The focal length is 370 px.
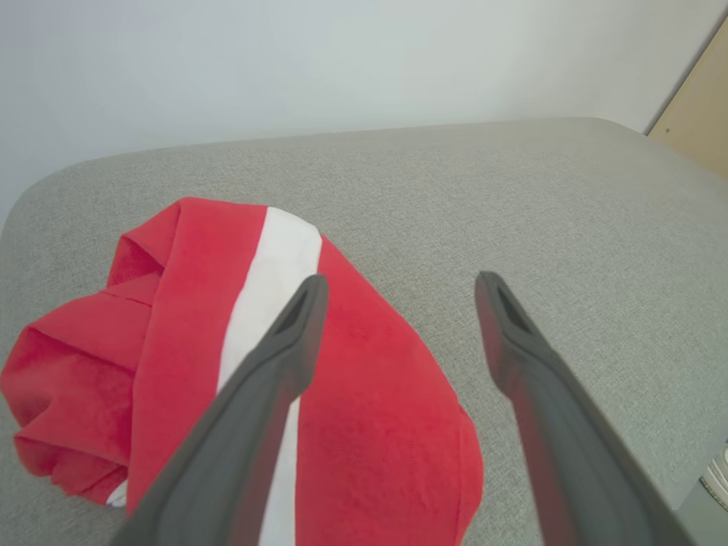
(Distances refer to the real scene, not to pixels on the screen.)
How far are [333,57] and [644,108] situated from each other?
909 millimetres

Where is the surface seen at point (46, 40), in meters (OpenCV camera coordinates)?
(-0.382, -0.280, 0.472)

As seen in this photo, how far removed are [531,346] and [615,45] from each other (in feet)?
3.49

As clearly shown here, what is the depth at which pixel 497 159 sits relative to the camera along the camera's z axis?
0.49m

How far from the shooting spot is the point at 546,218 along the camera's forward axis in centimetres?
39.8

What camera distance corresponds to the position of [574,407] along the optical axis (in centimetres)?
6.7

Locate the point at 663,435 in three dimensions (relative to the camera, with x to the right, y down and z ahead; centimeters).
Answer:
(20.8, 11.2, 23.8)

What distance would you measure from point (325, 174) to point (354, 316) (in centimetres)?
25.9

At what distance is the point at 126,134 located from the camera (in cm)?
58.1

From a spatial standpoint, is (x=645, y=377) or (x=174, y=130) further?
(x=174, y=130)

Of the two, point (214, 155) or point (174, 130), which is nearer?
point (214, 155)

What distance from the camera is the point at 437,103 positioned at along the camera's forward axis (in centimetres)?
76.2

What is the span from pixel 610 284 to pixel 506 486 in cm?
22.3

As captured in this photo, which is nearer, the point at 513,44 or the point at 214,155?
the point at 214,155

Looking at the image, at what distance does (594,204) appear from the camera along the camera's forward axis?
43.4 cm

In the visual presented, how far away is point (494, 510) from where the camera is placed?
0.642ft

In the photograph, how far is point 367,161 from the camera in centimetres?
44.3

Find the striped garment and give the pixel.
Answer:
(365, 425)
